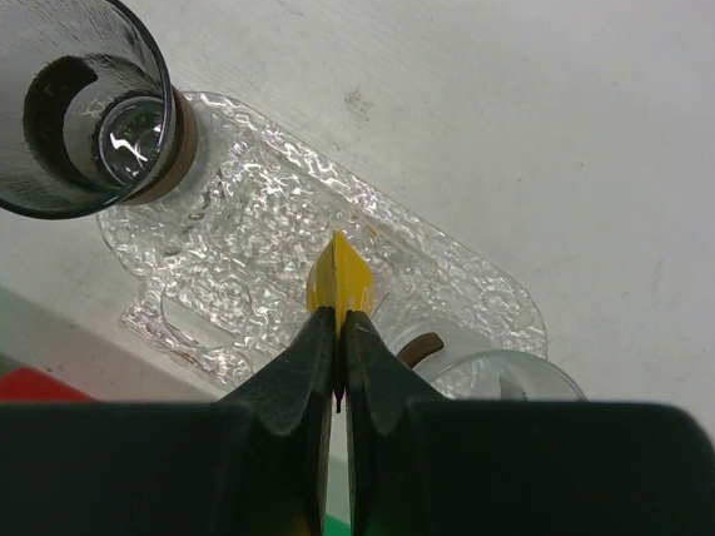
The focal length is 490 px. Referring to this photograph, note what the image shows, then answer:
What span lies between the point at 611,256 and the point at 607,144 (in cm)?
6.9

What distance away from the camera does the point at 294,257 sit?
288mm

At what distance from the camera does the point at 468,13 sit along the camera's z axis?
286 millimetres

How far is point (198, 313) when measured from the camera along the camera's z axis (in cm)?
28.7

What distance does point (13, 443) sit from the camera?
0.03 m

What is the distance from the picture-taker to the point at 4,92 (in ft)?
0.62

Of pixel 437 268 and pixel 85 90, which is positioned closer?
pixel 85 90

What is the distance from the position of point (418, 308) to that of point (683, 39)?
0.23 metres

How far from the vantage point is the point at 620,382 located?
1.040 feet

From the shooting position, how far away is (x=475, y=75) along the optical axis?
290 millimetres

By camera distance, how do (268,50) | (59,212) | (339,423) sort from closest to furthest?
1. (59,212)
2. (268,50)
3. (339,423)

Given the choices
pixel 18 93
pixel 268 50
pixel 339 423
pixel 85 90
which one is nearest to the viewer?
pixel 18 93

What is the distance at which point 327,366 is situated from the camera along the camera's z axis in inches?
3.97

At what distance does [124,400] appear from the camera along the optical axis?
0.945 ft

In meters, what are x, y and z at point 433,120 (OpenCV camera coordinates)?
(0.045, -0.087, 0.290)

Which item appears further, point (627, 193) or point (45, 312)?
point (627, 193)

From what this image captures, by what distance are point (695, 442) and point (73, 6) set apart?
0.21 m

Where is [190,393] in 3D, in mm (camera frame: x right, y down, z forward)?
(-99, 75, 291)

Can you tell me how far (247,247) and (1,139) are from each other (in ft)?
0.42

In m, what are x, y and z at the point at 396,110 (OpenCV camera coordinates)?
(0.023, -0.092, 0.287)

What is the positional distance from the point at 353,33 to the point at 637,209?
20.4 centimetres

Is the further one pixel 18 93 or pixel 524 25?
pixel 524 25
